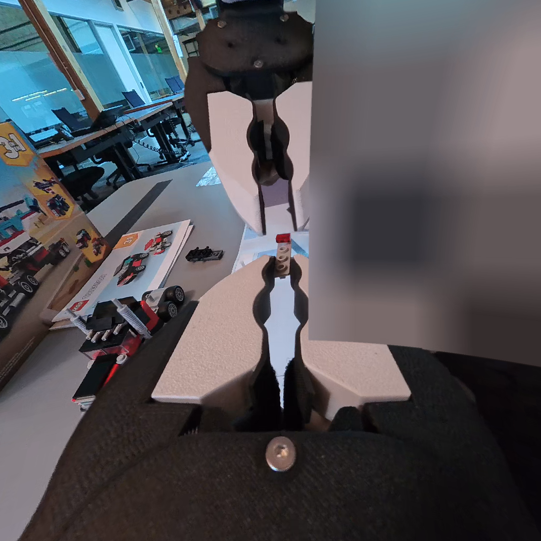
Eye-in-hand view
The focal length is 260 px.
> Could you estimate how far point (254, 145) is from the camera in mm?
162
> Point (150, 455) or point (171, 204), which one's closer?
point (150, 455)
> Determine the distance from point (254, 145) to point (170, 301). Measure in mm.
174
> From where this photo was taken, how far away is point (336, 416) in mm?
57
> Which has the larger depth value, point (170, 301) or point (29, 39)?
point (29, 39)
